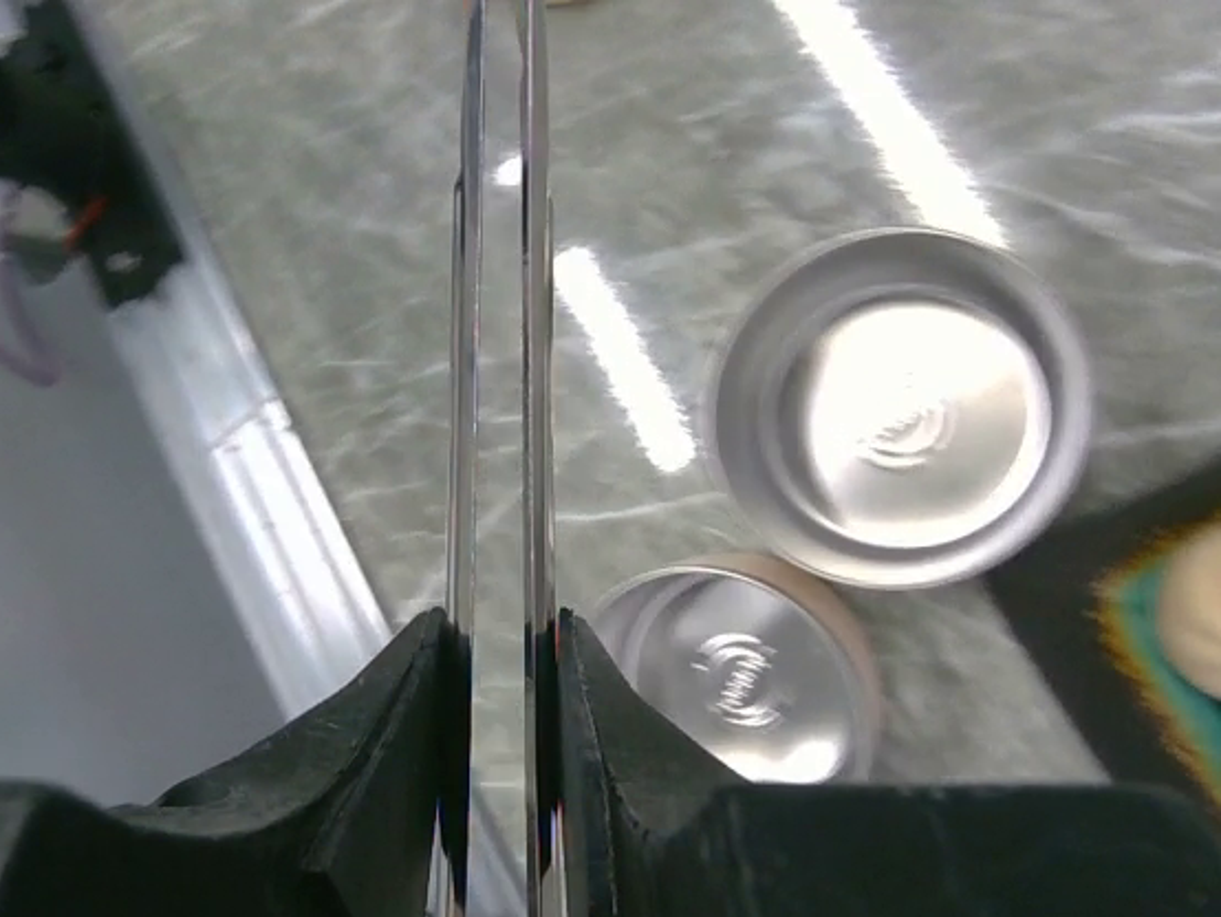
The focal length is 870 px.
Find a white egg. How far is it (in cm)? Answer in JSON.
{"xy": [1189, 605], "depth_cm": 26.4}
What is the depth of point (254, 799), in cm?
7.2
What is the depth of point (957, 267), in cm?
28.2
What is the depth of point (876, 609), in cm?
34.2
